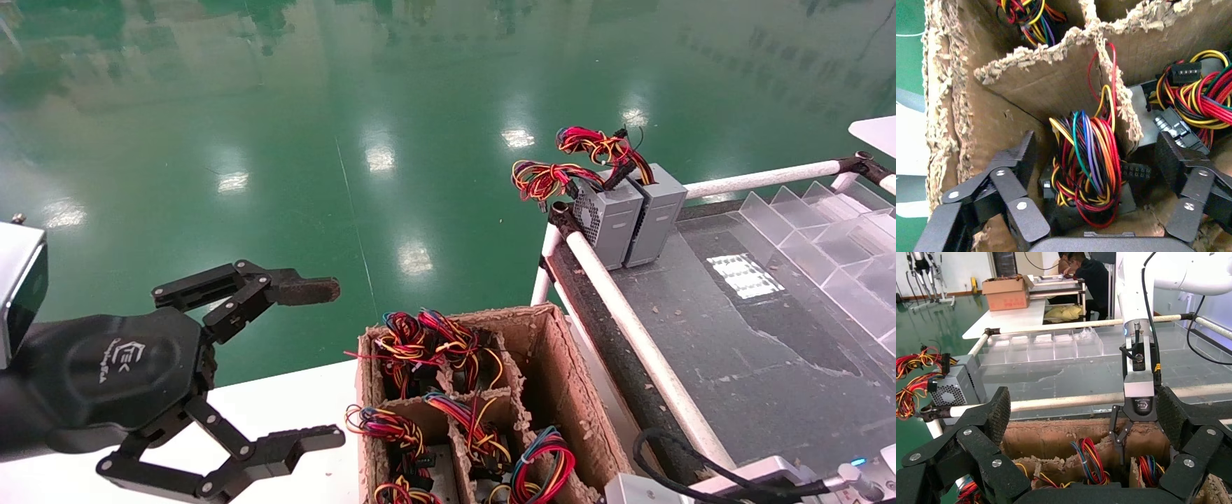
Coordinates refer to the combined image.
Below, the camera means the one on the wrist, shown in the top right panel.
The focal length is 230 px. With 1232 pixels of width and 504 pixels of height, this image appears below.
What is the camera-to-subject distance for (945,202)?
0.09 meters

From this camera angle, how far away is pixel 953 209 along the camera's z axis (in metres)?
0.09

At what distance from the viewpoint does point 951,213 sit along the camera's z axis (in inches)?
3.37

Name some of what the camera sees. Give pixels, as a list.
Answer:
- power supply (1088, 197)

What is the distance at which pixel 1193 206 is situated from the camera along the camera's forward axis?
79 millimetres

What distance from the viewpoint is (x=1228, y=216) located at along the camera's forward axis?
9.0cm

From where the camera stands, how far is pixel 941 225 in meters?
0.08

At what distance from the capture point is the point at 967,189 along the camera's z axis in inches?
3.91

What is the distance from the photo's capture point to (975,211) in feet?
0.32
